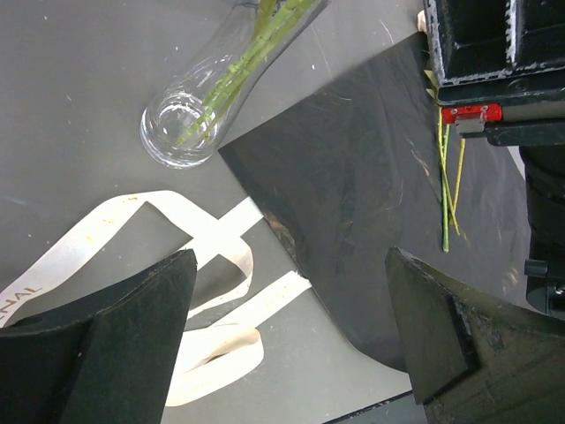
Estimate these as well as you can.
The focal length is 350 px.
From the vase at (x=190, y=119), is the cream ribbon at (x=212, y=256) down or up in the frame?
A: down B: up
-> A: down
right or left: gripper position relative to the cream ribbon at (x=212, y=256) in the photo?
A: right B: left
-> A: right
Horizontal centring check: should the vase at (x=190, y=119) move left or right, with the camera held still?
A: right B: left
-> A: right
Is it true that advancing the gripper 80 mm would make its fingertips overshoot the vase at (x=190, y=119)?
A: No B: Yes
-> A: No
